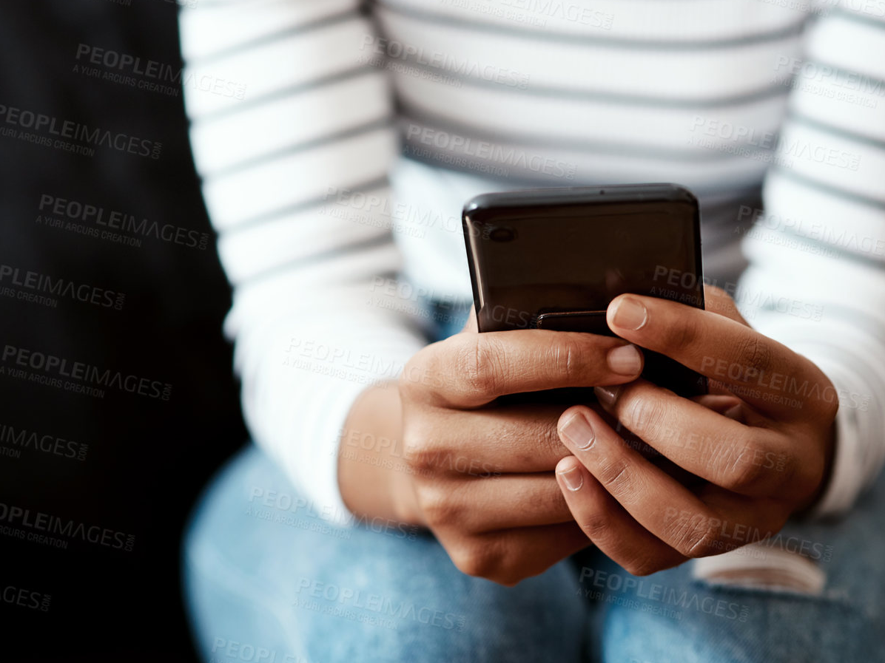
**Question:** How do the blue jeans seen at (574, 641) and the smartphone seen at (584, 259) compare, which is closer to the camera?
**Answer:** the smartphone

